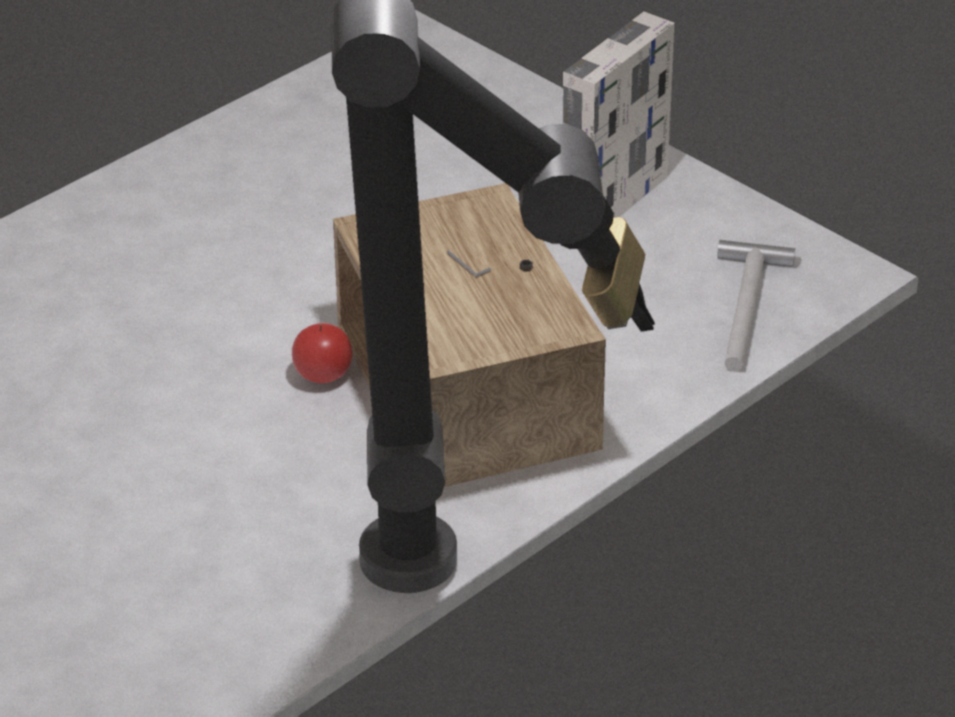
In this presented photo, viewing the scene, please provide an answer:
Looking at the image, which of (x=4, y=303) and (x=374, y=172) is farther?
(x=4, y=303)

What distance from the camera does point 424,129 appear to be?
406.8 cm

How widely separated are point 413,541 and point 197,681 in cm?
31.8

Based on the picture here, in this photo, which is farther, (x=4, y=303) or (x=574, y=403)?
(x=4, y=303)

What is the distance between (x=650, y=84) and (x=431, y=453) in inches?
35.08

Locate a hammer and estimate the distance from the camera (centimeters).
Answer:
[748, 288], 369.8 centimeters

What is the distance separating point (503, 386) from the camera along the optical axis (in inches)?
131.43

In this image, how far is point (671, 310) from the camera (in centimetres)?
370.2

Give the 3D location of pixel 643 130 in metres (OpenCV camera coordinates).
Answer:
(0.243, -0.334, 3.837)

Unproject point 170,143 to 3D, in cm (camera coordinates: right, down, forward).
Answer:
(-47.4, -33.2, 404.1)

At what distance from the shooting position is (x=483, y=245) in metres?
3.513

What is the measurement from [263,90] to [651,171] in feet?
2.184

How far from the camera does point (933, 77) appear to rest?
5.652 meters

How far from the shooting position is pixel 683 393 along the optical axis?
11.668ft

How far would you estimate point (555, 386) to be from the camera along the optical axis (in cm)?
336.9

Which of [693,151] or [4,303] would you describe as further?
[693,151]

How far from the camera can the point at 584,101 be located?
3.695m

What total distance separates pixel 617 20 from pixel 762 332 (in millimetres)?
2304
